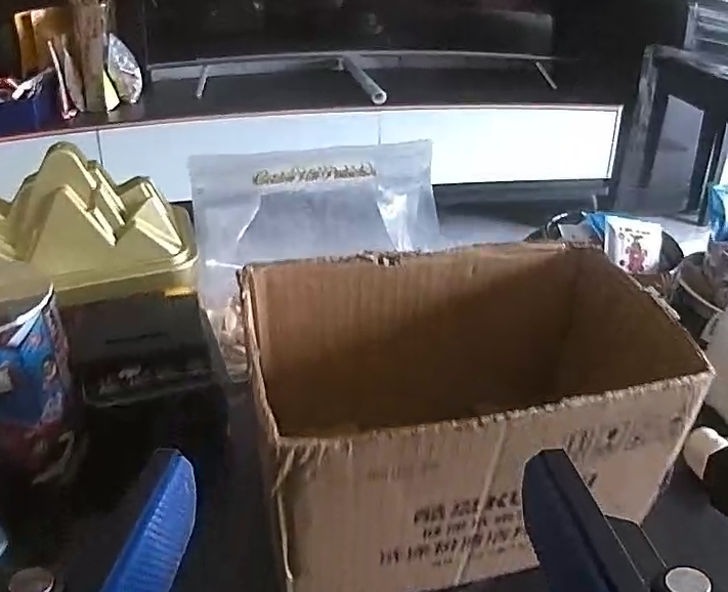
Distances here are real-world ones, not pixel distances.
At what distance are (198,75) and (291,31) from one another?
0.274 meters

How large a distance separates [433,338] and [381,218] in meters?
0.153

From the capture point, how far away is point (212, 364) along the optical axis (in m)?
0.431

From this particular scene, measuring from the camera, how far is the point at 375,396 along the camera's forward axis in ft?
1.442

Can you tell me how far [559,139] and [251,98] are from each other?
78.2 centimetres

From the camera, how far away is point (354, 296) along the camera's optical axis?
392mm

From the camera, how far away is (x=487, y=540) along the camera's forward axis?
0.326 m

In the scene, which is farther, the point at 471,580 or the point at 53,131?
the point at 53,131

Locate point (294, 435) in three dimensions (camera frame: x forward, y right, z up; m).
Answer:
(0.440, -0.050, -0.100)

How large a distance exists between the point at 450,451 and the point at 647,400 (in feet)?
0.345

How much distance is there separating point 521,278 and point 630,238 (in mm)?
222

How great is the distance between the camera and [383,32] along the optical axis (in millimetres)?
1593

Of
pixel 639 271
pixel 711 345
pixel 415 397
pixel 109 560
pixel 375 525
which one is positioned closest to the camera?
pixel 109 560

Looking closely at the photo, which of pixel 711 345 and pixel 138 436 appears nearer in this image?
pixel 138 436

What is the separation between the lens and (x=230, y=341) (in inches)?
20.47

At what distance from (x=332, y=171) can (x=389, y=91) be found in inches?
41.57

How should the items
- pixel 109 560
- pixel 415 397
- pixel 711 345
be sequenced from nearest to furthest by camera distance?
pixel 109 560
pixel 415 397
pixel 711 345

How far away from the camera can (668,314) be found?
33.6cm

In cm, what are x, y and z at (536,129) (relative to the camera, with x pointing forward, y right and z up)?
(151.0, 43.4, 42.0)

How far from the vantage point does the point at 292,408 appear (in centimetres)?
42.9

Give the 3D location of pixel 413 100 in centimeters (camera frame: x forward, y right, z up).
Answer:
(143.1, 11.6, 45.9)

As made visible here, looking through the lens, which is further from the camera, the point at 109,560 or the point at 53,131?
the point at 53,131

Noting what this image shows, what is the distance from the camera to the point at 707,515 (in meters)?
0.391
